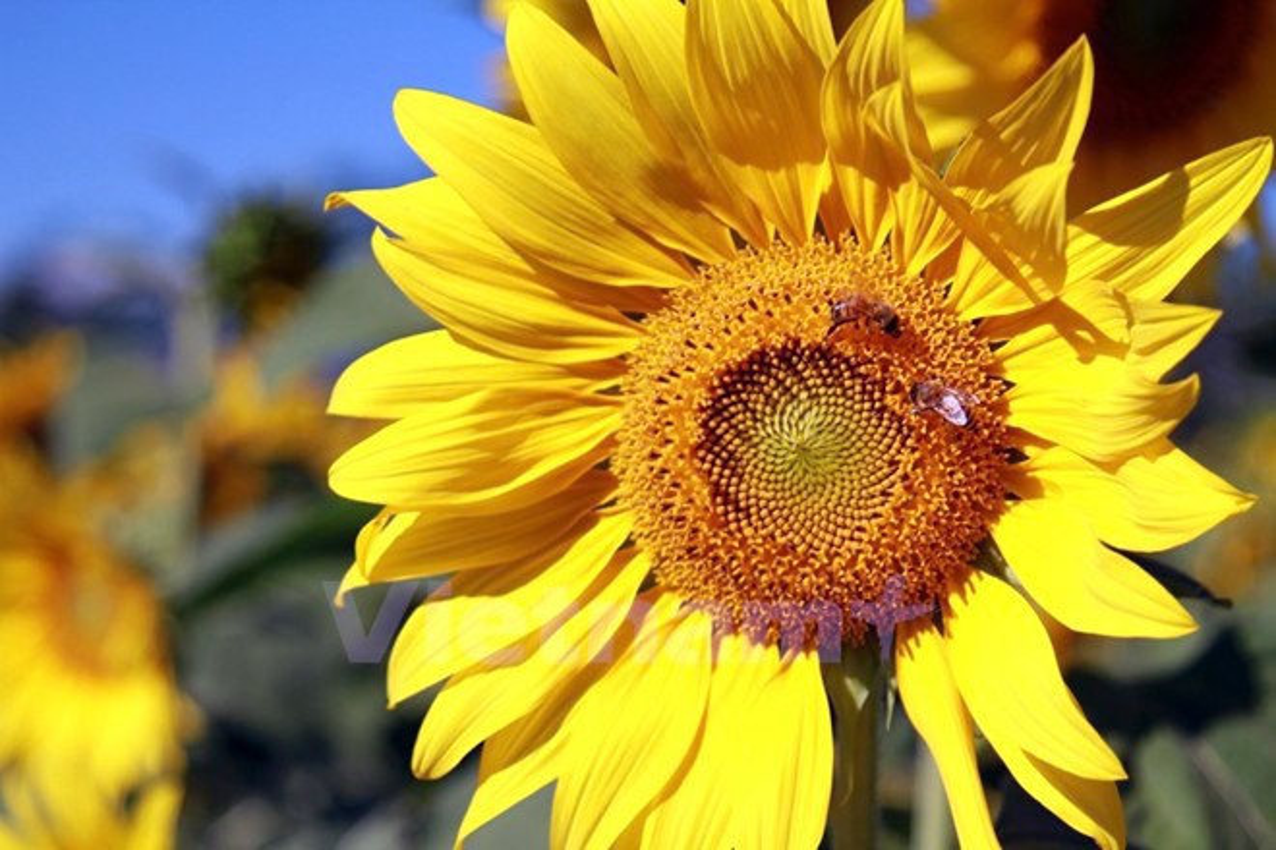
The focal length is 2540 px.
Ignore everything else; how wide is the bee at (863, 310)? 4 mm.
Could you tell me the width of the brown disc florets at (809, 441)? 78 mm.
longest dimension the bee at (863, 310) 13 mm.
